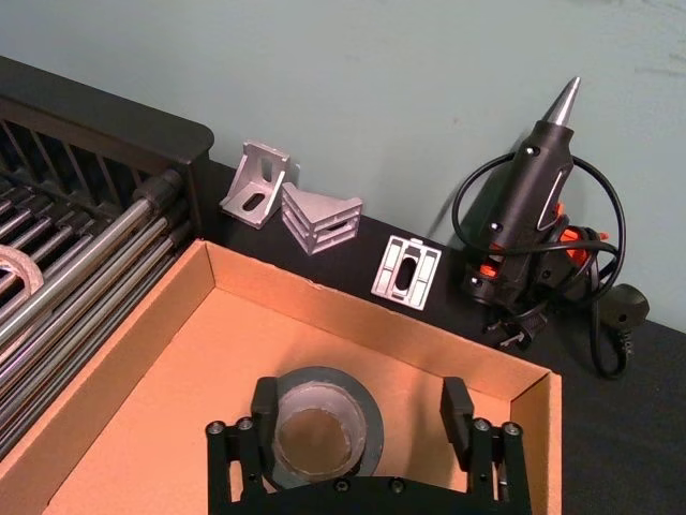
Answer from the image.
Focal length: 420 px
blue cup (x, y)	Blue cup not found
silver tape in frame	Yes
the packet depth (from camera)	Not in this picture
direct distance the surface at [533, 156]–the surface at [664, 218]	9.8 cm
